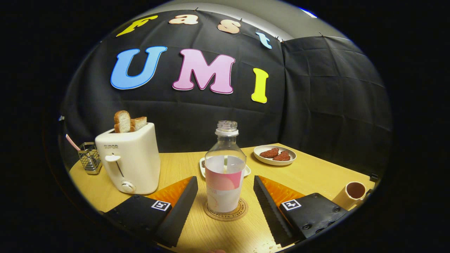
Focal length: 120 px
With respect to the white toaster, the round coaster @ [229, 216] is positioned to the right in the frame.
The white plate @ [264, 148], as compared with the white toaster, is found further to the right in the image.
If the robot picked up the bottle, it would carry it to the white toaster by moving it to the left in the frame.
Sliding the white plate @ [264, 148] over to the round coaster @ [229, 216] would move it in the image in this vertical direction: down.
